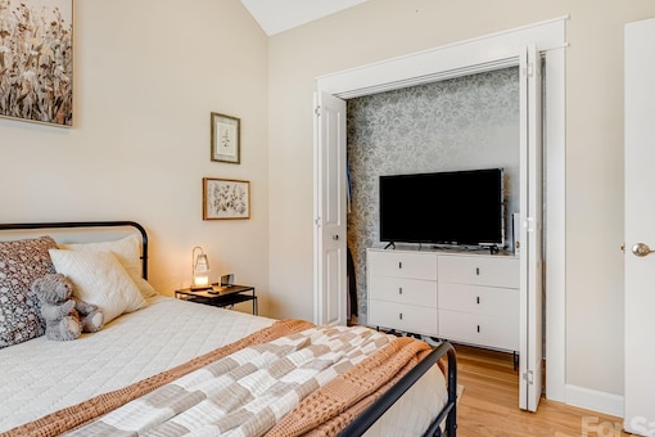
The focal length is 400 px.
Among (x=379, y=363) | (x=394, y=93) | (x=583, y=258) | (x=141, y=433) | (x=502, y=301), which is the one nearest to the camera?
(x=141, y=433)

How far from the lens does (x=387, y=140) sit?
400 centimetres

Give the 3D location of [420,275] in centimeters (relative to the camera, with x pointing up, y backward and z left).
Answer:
(-48, -340, -77)

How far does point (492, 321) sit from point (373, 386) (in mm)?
2282

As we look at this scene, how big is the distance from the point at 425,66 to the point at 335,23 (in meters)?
0.96

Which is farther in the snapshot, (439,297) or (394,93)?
(394,93)

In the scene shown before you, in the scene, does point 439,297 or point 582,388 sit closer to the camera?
point 582,388

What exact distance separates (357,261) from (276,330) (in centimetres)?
261

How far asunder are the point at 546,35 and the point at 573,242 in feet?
4.13

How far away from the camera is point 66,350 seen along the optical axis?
146cm

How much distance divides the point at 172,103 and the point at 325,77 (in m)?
1.32

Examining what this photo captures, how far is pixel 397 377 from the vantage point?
4.24 ft

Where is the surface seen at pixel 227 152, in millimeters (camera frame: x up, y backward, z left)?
(561, -3351, 849)

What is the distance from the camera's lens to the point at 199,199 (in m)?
3.12

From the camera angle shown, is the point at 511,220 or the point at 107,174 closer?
the point at 107,174

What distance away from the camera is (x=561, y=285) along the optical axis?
8.22 feet

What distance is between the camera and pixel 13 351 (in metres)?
1.43

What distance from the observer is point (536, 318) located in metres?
2.39

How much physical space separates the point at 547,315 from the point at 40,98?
3.23m

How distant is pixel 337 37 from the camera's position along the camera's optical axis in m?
3.41

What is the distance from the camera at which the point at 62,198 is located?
2254mm

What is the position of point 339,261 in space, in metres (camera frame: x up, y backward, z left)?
(-0.39, -3.68, -0.10)

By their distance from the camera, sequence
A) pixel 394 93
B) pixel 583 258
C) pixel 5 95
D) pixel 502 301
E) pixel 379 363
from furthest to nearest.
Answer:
pixel 394 93
pixel 502 301
pixel 583 258
pixel 5 95
pixel 379 363
